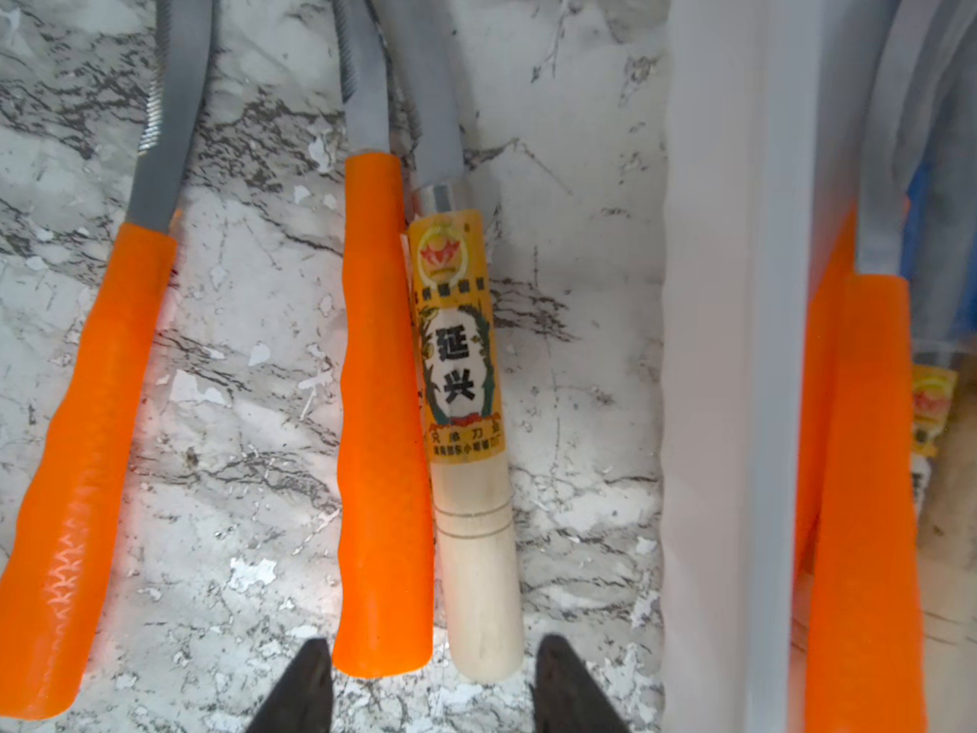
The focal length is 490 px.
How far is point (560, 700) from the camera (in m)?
0.083
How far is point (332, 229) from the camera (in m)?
0.148
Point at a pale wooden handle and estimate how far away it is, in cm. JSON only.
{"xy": [473, 517], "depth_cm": 13.9}
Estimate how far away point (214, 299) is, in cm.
15.1
